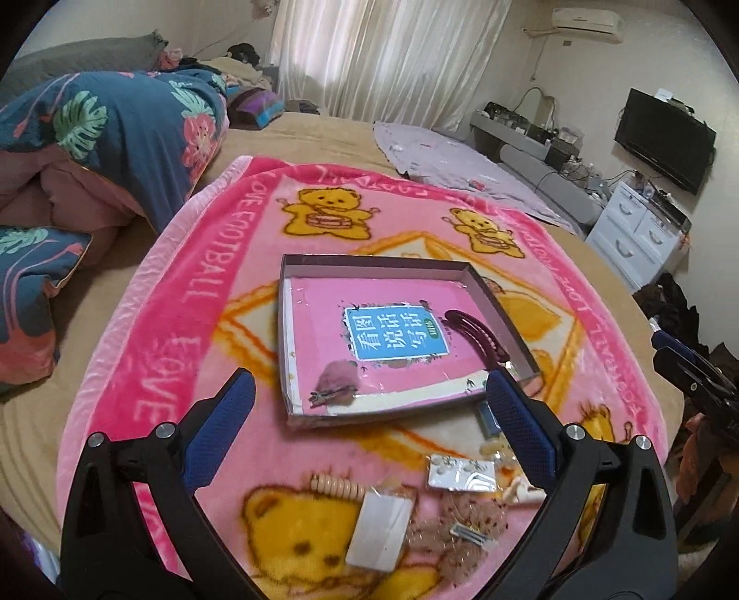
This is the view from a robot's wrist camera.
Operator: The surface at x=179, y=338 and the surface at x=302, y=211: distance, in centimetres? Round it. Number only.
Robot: 34
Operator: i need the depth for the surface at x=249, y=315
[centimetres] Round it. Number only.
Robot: 33
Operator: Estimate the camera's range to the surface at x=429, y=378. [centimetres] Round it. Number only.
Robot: 31
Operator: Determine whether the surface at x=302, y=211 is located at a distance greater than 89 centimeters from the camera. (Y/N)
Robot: N.
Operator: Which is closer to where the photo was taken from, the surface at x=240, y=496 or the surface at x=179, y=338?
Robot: surface at x=240, y=496
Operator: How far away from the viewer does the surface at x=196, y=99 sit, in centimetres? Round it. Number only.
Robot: 38
